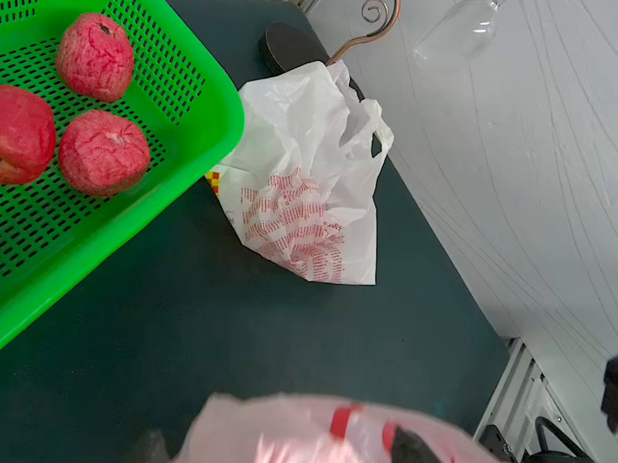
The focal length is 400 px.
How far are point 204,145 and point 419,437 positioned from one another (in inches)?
14.77

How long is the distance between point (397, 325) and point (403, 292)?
5.4cm

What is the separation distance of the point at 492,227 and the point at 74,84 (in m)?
0.671

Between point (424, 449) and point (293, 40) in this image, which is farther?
point (293, 40)

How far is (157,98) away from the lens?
434 mm

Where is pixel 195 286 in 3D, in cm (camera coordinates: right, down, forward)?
(-11.7, 5.3, 40.4)

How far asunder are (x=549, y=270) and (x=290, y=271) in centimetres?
47.6

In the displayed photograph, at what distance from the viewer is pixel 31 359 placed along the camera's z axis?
0.969ft

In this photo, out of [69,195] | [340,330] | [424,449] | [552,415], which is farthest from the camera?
[552,415]

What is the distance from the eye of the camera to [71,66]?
1.190ft

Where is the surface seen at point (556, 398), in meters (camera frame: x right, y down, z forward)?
(0.444, 0.284, 0.759)

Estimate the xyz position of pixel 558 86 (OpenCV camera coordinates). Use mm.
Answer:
(363, -200, 614)

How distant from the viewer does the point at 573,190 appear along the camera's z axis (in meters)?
0.647

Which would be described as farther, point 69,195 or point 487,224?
point 487,224

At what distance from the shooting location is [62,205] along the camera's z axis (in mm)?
350

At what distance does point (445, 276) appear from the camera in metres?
0.696

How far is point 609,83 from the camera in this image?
58.0 cm

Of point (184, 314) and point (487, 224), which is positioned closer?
point (184, 314)

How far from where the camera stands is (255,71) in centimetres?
60.1

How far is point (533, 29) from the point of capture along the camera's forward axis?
60.9cm

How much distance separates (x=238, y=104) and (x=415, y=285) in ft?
1.257

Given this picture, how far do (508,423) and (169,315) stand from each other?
21.73 inches

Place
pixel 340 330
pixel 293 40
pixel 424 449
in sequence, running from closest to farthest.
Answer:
pixel 424 449, pixel 340 330, pixel 293 40
